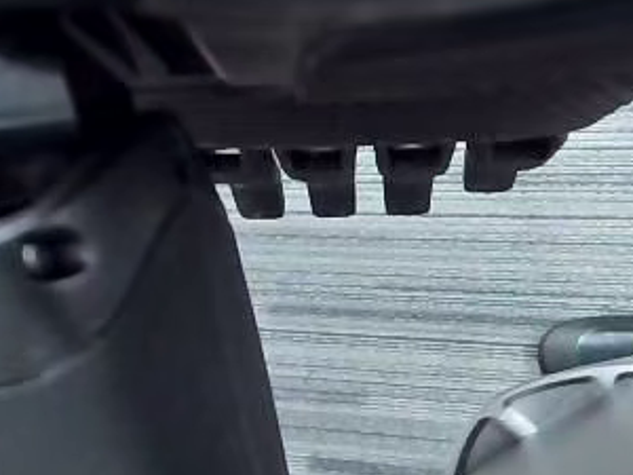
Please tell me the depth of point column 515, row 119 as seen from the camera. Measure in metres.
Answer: Estimated at 0.071 m.
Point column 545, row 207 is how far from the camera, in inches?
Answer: 22.6 in or so.
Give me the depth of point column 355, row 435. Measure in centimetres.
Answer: 57.8 cm, roughly.
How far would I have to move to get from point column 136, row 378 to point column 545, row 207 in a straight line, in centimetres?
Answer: Approximately 56.7 cm.
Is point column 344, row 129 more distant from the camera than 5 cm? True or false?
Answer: True.
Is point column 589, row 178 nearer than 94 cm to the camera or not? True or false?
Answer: True.
